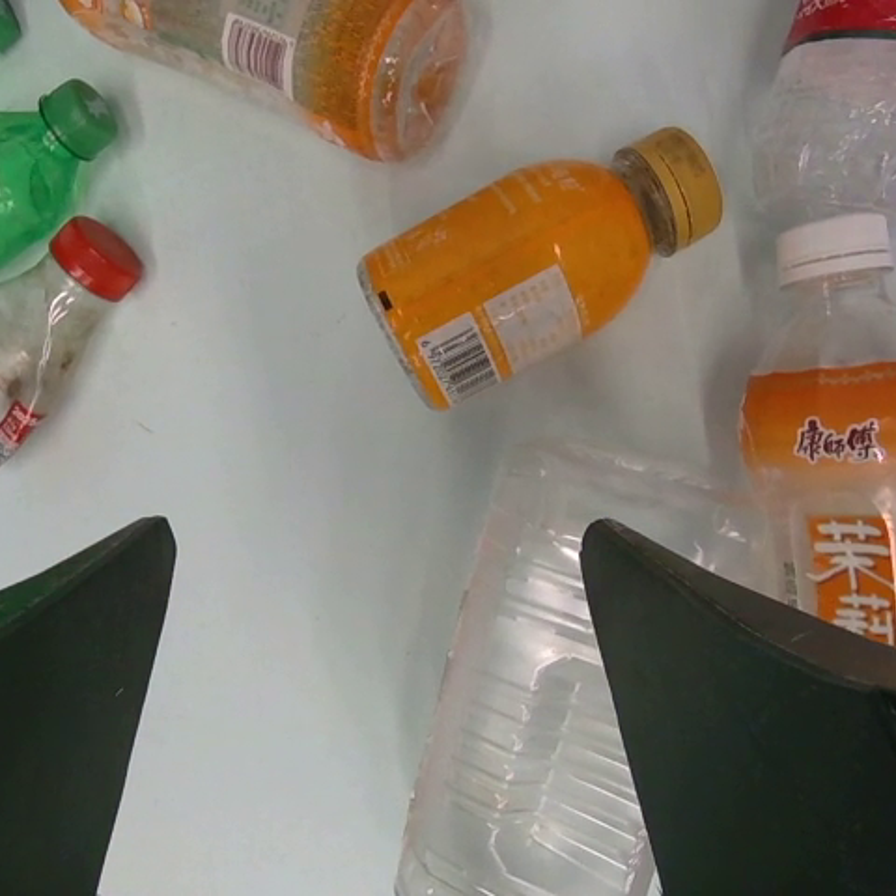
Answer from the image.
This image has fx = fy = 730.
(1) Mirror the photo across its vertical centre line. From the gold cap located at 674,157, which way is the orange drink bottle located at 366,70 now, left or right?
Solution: right
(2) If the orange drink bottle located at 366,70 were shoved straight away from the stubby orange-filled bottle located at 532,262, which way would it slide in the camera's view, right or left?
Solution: left
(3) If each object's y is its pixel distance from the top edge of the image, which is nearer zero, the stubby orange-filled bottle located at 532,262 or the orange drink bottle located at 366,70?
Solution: the orange drink bottle
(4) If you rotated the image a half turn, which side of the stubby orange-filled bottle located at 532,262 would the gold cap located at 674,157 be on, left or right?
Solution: left
